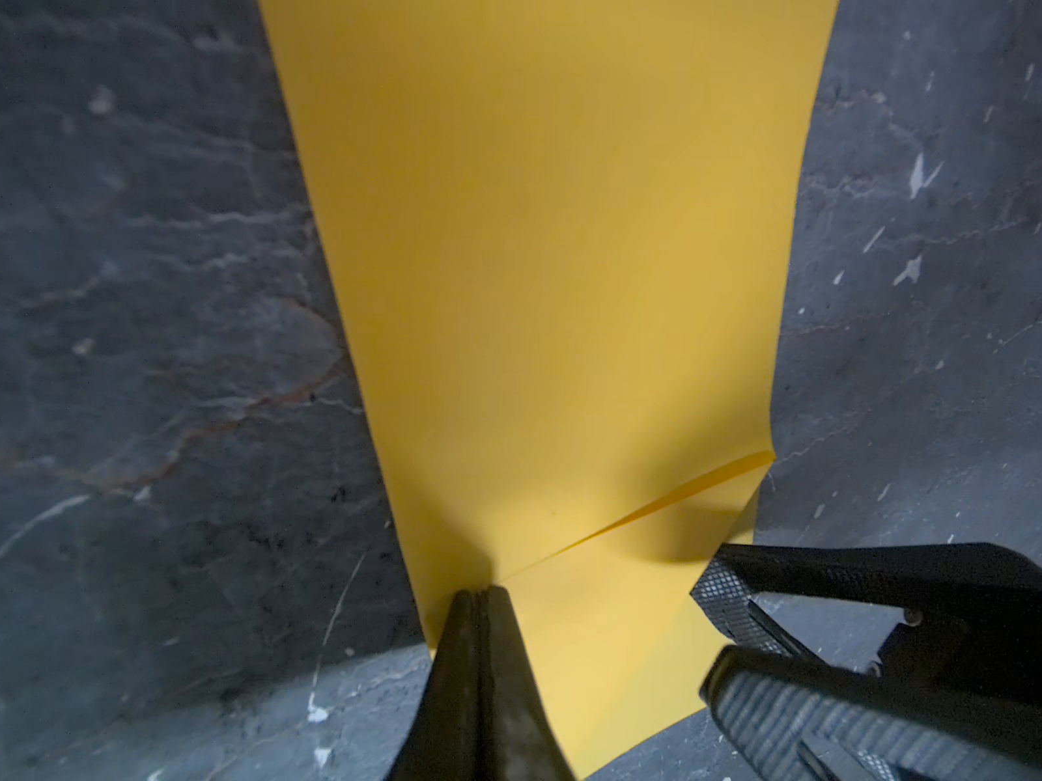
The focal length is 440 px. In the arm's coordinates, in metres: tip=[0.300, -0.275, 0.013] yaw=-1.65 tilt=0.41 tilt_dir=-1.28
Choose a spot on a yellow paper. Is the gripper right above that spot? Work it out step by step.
Yellow paper: pixel (549, 155)
Going straight down, the gripper lands at: (471, 612)
Error right in the image ≈ 0.012 m
Error up in the image ≈ 0.086 m
Image right, in the arm's axes = (cos(yaw), sin(yaw)) = (cos(-1.65), sin(-1.65)) = (-0.079, -0.997)
Image up, in the arm's axes = (-sin(yaw), cos(yaw)) = (0.997, -0.079)
Move = error right · image right + error up · image up = 0.012 · (-0.079, -0.997) + 0.086 · (0.997, -0.079) = (0.085, -0.019) m
New position = tip + move = (0.300, -0.275) + (0.085, -0.019) = (0.385, -0.294) m
Distance to move = √(0.085² + (-0.019)²) = 0.087 m
Lined up (within 0.02 m)? 0.087 ≥ 0.02, so no
